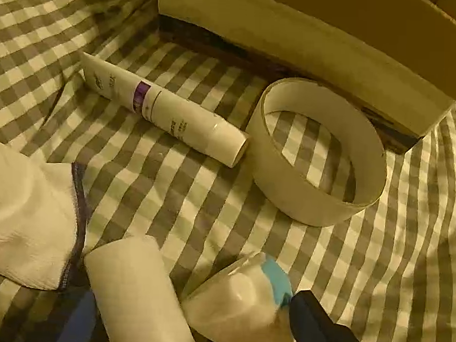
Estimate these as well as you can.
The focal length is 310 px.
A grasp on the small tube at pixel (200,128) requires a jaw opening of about 2.0 centimeters.
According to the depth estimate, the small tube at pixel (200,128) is 15.5 centimeters from the camera.
